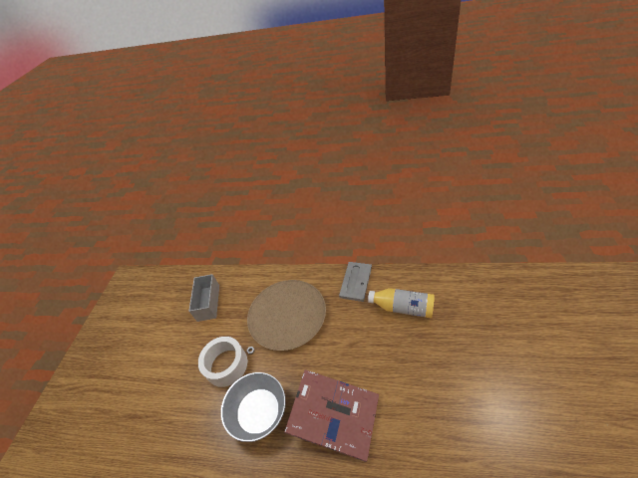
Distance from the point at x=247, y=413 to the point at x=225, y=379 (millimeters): 88 millimetres
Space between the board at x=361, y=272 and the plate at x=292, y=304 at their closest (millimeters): 41 millimetres
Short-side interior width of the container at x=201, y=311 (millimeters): 48 millimetres
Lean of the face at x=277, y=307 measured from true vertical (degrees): 90°
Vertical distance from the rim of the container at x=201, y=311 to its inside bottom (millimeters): 52 millimetres
